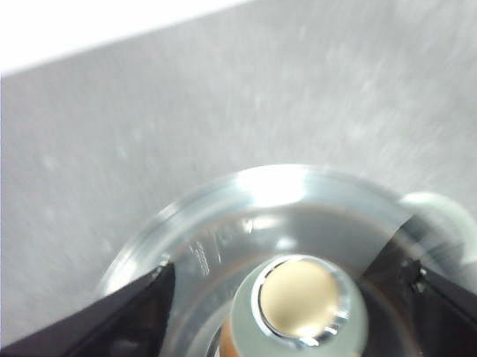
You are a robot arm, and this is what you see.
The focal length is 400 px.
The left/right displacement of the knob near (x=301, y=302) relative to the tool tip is 0.006 meters to the right.
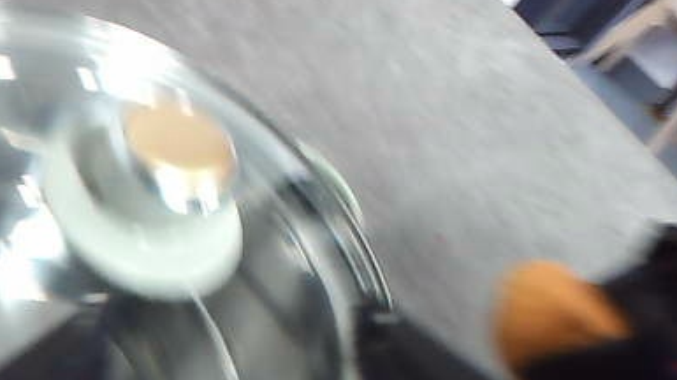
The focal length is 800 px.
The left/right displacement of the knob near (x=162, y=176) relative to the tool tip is 0.022 meters to the left.
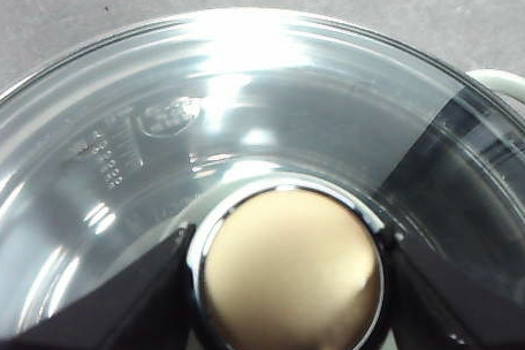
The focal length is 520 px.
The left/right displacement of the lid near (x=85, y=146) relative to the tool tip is 0.080 meters to the left.
